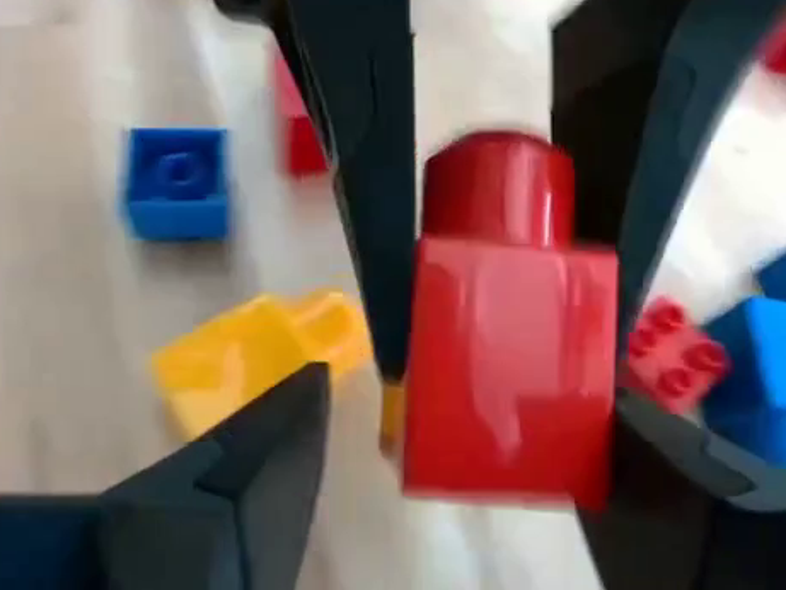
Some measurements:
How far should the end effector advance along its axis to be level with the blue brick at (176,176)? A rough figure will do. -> Around 0.09 m.
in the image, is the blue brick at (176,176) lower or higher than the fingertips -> Higher.
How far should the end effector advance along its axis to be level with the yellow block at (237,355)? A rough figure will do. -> Around 0.04 m.
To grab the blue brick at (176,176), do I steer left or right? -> Left.
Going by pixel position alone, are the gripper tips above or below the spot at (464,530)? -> Above.
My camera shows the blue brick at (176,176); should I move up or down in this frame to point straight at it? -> Up.
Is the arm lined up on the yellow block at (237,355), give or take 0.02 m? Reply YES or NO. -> NO.
